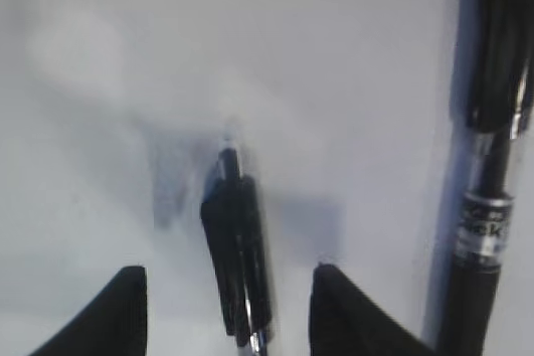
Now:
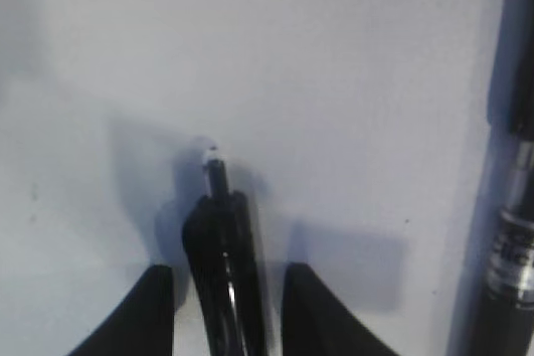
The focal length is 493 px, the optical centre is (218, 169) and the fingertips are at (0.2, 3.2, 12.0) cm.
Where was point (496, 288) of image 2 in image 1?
[462, 255]
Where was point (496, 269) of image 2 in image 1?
[461, 239]
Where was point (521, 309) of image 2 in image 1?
[483, 272]
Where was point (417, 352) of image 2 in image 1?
[401, 309]
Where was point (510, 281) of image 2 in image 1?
[473, 248]
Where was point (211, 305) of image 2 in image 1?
[223, 273]
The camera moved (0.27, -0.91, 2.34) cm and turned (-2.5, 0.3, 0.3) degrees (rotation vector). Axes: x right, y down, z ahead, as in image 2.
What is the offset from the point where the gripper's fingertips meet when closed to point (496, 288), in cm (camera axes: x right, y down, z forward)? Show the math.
Same point in image 1: (462, 255)
Lens distortion: small
Corrected for the turn = (462, 255) rotated by (2.5, -0.3, -0.3) degrees = (458, 232)
Disparity in y = 232 - 288 = -56 px
Pixels from centre = 232 - 169 = 63 px
Depth = (focal length * move down - pixels from centre * move ahead) / disparity = (493 * (-0.91) - 63 * 2.34) / (-56) = (-448.63 - 147.42) / (-56) = -596.05 / (-56) = 10.6 cm
Right of the camera = (x - centre x) * depth / focal length = (496 - 218) * 10.6 / 493 = 6.0 cm
Down from the camera = (y - centre y) * depth / focal length = (288 - 169) * 10.6 / 493 = 2.6 cm
From the fingertips = (right, down, depth) - fingertips = (6.0, 2.6, 10.6) - (0.2, 3.2, 12.0) = (5.8, -0.6, -1.4) cm
Is that point where the fingertips would close? no
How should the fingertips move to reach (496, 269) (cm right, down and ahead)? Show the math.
Same point in image 1: (461, 239)
Lens distortion: small
Corrected for the turn = (461, 239) rotated by (2.5, -0.3, -0.3) degrees = (457, 216)
Disparity in y = 216 - 269 = -53 px
Pixels from centre = 216 - 169 = 47 px
Depth = (focal length * move down - pixels from centre * move ahead) / disparity = (493 * (-0.91) - 47 * 2.34) / (-53) = (-448.63 - 109.98) / (-53) = -558.61 / (-53) = 10.5 cm
Right of the camera = (x - centre x) * depth / focal length = (496 - 218) * 10.5 / 493 = 5.9 cm
Down from the camera = (y - centre y) * depth / focal length = (269 - 169) * 10.5 / 493 = 2.1 cm
From the fingertips = (right, down, depth) - fingertips = (5.9, 2.1, 10.5) - (0.2, 3.2, 12.0) = (5.7, -1.1, -1.5) cm
Is that point where the fingertips would close? no
